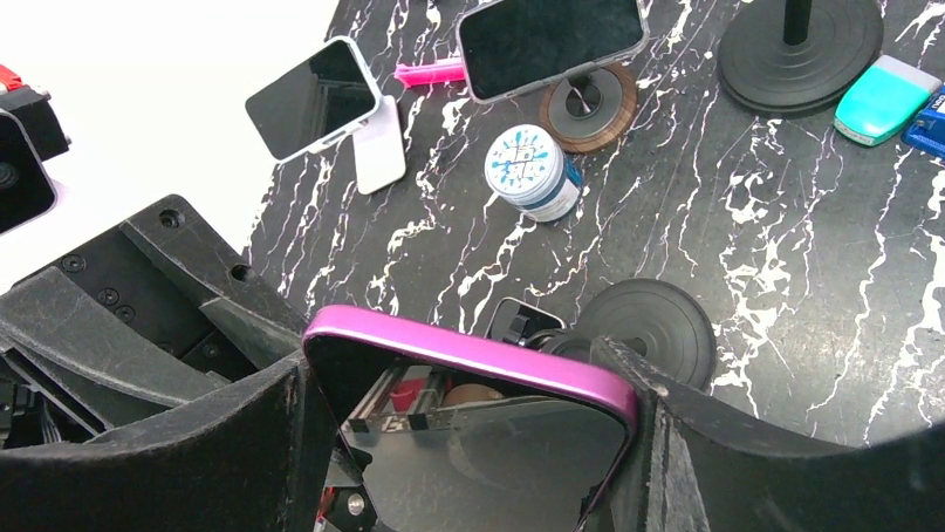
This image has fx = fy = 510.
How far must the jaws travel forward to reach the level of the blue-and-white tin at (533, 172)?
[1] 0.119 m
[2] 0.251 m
[2] 0.251 m
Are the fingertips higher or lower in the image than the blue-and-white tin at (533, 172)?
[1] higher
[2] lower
[2] lower
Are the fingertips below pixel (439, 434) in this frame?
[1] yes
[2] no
[2] no
